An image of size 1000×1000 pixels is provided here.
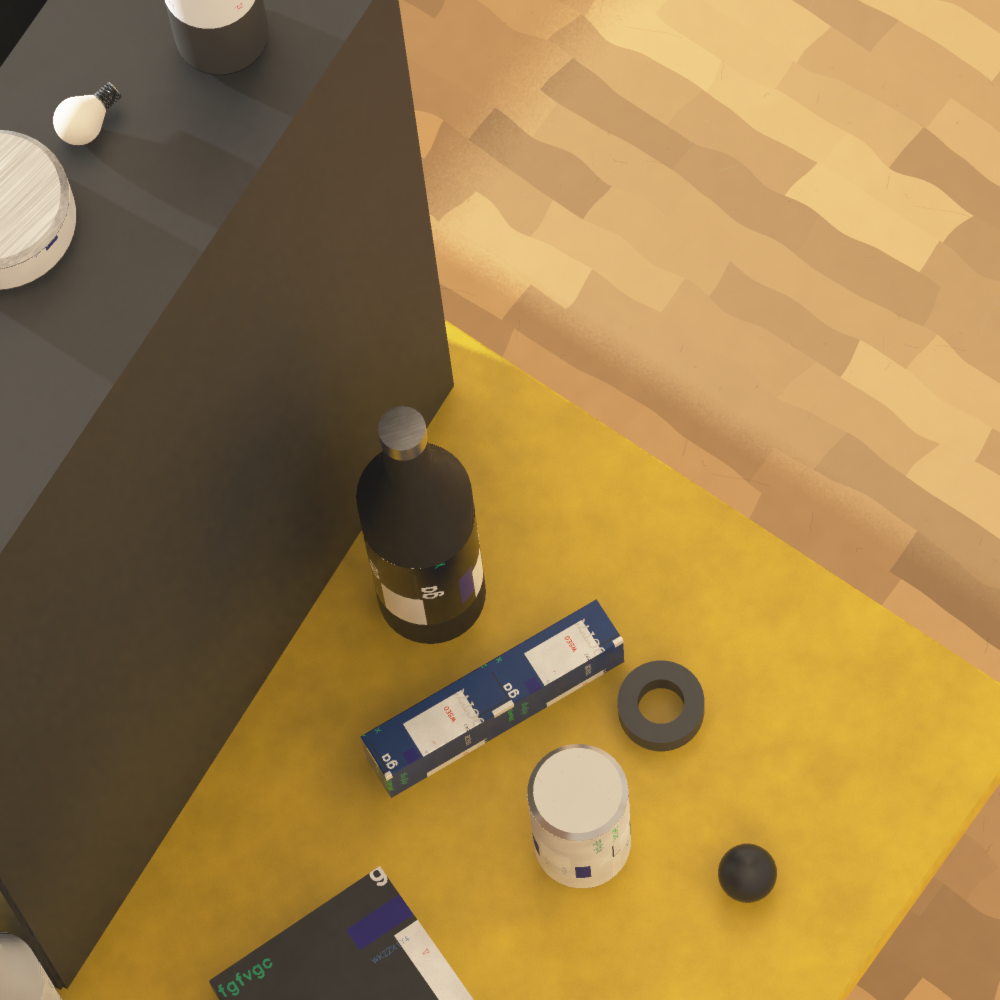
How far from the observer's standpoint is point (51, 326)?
2.13 m

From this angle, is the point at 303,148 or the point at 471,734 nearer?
the point at 303,148

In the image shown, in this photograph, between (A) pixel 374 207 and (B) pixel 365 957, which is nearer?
(A) pixel 374 207

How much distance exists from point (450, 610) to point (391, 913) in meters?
0.21

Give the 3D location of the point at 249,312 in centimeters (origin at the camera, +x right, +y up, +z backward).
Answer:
(-14.6, 11.0, -227.1)

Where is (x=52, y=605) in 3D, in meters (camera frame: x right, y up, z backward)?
(-0.254, -0.060, -2.206)

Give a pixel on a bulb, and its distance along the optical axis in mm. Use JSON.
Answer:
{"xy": [84, 115], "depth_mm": 2152}

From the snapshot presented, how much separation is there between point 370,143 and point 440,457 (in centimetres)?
26.7

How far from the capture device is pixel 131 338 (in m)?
2.13

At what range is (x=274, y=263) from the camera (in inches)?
89.32

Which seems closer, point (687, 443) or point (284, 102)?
point (284, 102)

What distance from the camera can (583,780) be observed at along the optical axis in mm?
2530

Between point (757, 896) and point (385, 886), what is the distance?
0.818ft

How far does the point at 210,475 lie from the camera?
2.35 metres

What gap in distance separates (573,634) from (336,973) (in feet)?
0.92

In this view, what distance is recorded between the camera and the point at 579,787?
2.53m

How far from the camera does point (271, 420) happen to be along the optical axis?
7.917 feet

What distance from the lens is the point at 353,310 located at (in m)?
2.46
